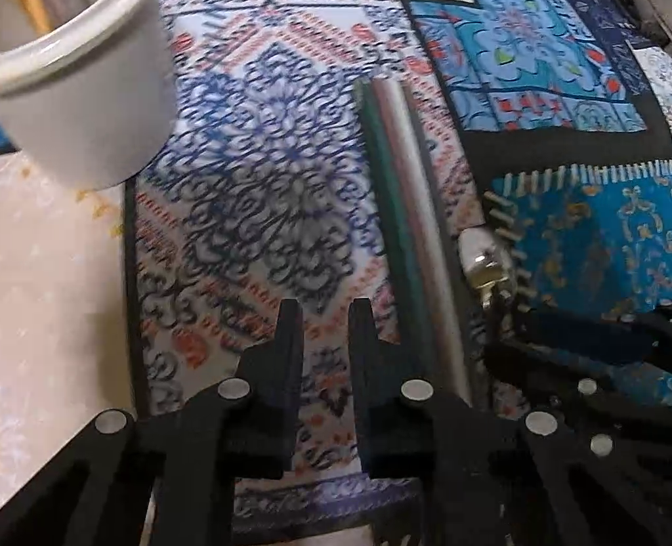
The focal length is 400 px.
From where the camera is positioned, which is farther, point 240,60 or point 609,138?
point 609,138

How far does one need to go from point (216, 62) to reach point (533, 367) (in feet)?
0.696

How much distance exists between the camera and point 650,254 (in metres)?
0.214

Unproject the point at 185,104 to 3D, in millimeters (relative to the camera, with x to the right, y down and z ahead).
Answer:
(-78, -84, 183)

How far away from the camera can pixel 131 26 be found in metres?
0.099

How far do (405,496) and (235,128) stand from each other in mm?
189

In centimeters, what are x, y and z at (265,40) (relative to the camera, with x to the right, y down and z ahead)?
(-4.1, -13.2, 20.1)

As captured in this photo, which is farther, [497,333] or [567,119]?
[567,119]

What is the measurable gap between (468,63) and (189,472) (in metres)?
0.259

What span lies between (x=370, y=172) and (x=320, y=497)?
150mm

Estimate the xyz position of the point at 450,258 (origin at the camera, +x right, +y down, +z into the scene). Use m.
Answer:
(0.054, -0.006, 0.185)

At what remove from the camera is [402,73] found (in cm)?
21.2

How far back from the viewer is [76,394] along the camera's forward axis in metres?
0.141

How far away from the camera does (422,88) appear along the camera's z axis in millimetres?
212

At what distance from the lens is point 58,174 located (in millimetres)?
143

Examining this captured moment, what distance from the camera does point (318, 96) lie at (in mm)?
197

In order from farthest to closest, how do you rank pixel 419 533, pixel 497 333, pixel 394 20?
1. pixel 394 20
2. pixel 497 333
3. pixel 419 533

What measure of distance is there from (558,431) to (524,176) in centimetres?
17.6

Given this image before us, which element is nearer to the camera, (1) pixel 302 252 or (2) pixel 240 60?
(1) pixel 302 252

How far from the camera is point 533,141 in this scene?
0.707 feet

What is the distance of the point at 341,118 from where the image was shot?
0.195 metres

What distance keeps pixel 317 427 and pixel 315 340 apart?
37 mm

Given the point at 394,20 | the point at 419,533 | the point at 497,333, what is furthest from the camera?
the point at 394,20
